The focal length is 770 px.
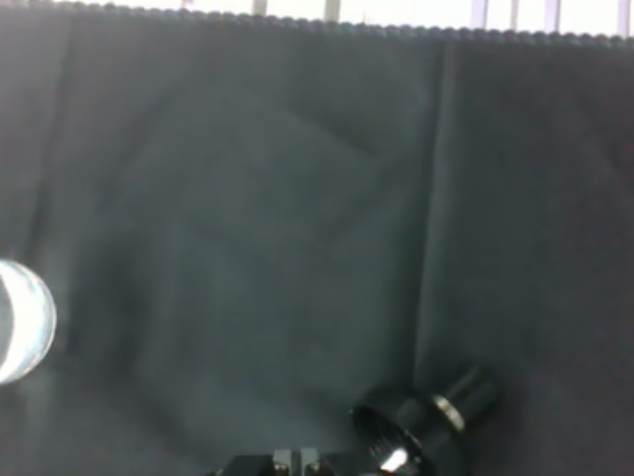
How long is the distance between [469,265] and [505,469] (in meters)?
0.108

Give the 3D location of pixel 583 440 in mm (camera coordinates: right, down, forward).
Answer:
(139, 106, 406)

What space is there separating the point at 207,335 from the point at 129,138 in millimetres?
114

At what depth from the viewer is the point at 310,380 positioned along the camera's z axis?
0.407 m

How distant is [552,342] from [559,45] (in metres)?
0.161

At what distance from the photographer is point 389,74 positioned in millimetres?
425

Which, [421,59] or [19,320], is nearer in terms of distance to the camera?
[19,320]

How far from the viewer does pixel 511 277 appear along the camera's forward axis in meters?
0.414

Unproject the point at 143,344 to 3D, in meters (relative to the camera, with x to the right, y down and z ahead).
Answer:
(-0.091, 0.056, 0.407)

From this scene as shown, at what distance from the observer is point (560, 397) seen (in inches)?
16.08

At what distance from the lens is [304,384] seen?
0.407m

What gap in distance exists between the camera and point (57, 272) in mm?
409

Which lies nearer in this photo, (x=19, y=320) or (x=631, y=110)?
(x=19, y=320)

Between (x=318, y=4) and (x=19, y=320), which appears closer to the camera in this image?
(x=19, y=320)

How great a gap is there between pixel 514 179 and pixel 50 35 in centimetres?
26.2

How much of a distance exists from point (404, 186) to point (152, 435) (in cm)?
18.7

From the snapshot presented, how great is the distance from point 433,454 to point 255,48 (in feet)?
0.758

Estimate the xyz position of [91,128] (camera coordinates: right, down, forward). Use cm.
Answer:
(-12.1, -5.9, 41.8)

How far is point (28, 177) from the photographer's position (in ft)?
1.357

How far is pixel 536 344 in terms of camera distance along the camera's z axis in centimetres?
41.1

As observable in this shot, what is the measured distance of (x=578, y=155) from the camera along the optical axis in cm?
42.2
